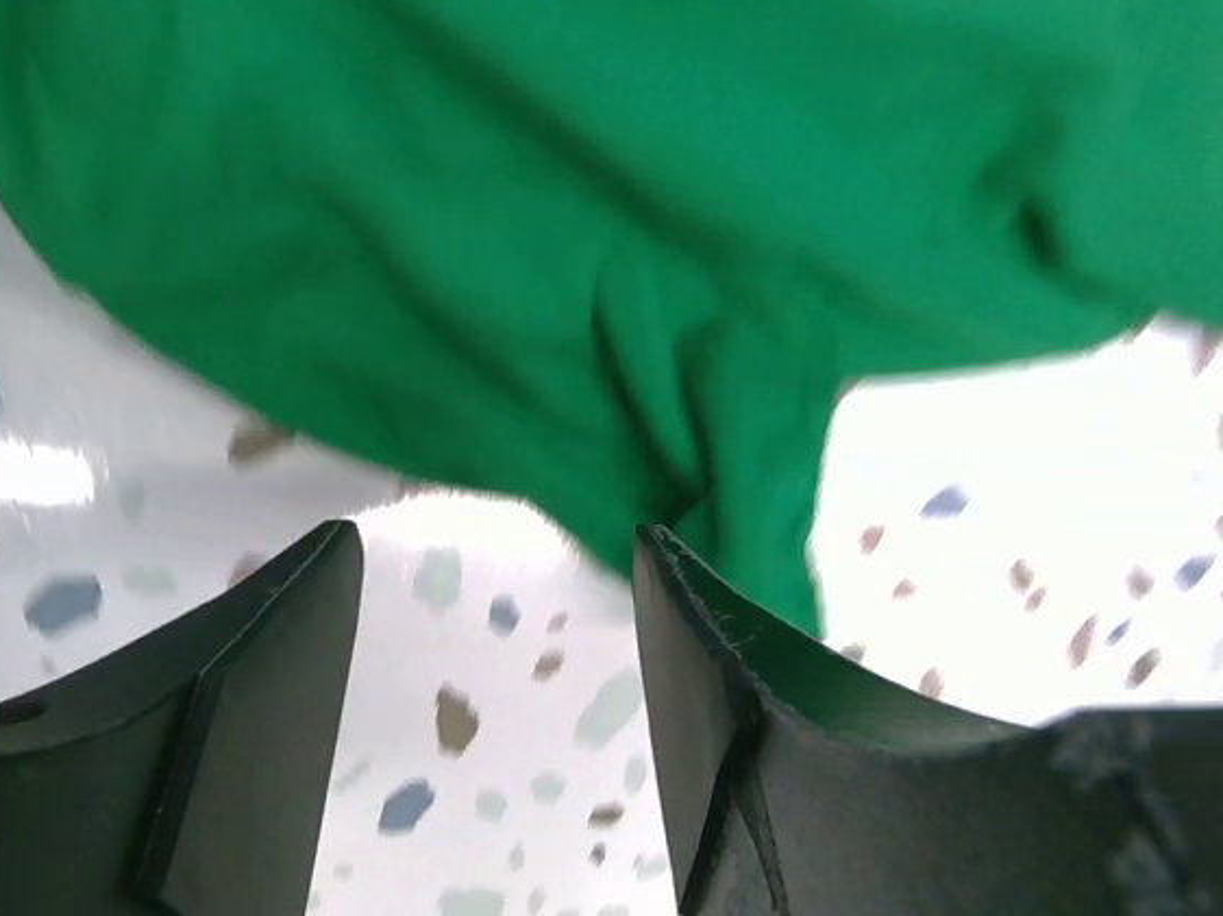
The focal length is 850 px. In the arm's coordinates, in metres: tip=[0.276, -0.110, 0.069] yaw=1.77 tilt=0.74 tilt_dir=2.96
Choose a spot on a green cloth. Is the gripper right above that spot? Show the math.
Green cloth: pixel (538, 186)
Where the gripper would land: (426, 468)
Error right in the image ≈ 0.025 m
Error up in the image ≈ 0.065 m
Image right, in the arm's axes = (cos(yaw), sin(yaw)) = (cos(1.77), sin(1.77)) = (-0.198, 0.980)
Image up, in the arm's axes = (-sin(yaw), cos(yaw)) = (-0.980, -0.198)
Move = error right × image right + error up × image up = 0.025 × (-0.198, 0.980) + 0.065 × (-0.980, -0.198) = (-0.069, 0.012) m
Target = tip + move = (0.276, -0.110) + (-0.069, 0.012) = (0.207, -0.098) m
Distance to move = √((-0.069)² + 0.012²) = 0.070 m
Lined up (within 0.02 m)? 0.070 ≥ 0.02, so no
